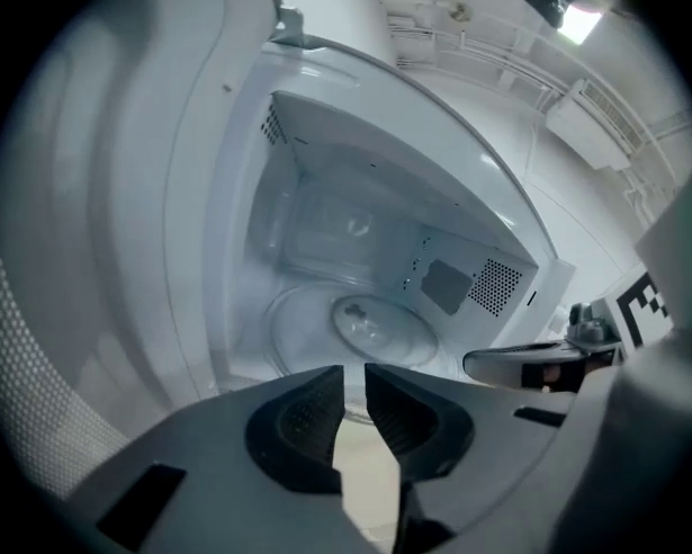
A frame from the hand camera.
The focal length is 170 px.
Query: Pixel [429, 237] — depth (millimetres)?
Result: It's roughly 330 millimetres from the lens.
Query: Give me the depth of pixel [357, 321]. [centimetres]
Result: 24.3 centimetres from the camera.
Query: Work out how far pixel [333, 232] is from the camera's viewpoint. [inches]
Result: I'd say 13.2 inches.
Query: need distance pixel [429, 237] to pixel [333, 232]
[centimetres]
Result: They're about 20.0 centimetres apart.
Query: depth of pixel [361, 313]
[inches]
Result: Depth: 10.3 inches.
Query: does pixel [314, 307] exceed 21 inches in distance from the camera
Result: No.
